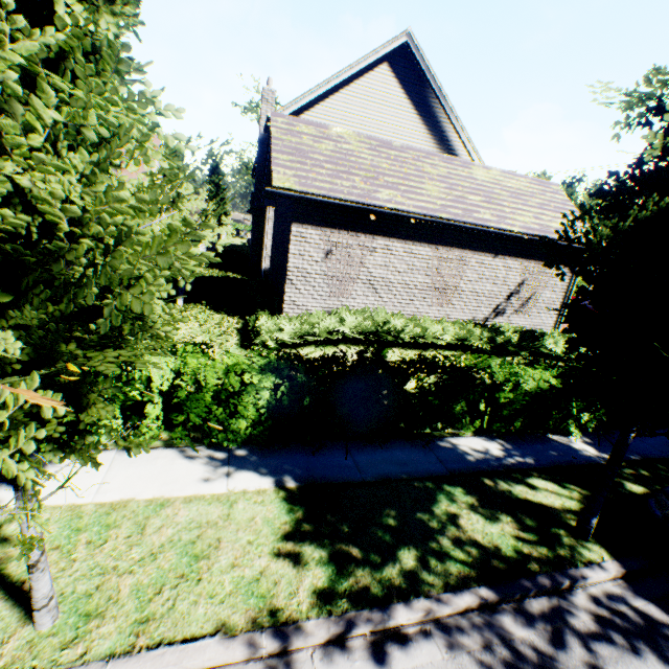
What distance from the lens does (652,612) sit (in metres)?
4.34

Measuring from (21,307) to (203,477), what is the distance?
4.04 m

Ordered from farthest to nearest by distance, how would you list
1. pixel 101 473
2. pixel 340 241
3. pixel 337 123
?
1. pixel 337 123
2. pixel 340 241
3. pixel 101 473

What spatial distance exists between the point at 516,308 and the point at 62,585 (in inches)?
503

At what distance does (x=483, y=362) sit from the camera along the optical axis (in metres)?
8.01

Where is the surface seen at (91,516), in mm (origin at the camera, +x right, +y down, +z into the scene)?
(-3153, 2367, 4340)

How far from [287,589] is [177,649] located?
1.17 metres

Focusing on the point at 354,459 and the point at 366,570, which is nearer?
the point at 366,570

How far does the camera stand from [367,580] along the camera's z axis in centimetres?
406

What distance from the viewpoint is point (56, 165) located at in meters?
1.36

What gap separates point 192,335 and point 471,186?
10039 mm

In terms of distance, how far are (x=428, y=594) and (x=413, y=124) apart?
18.0m

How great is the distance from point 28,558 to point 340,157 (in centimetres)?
1041

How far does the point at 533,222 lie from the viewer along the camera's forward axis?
11.0m

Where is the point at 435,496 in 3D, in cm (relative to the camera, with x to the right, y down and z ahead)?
(170, 272, 564)

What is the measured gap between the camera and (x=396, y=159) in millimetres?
10758

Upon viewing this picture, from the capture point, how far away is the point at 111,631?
321cm

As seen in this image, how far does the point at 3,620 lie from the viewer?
317 centimetres

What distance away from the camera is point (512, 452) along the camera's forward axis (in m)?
7.30

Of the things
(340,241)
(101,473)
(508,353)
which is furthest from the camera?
(508,353)

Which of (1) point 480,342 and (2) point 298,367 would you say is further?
(1) point 480,342

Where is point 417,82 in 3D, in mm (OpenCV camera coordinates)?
(3845, -11680, 15477)
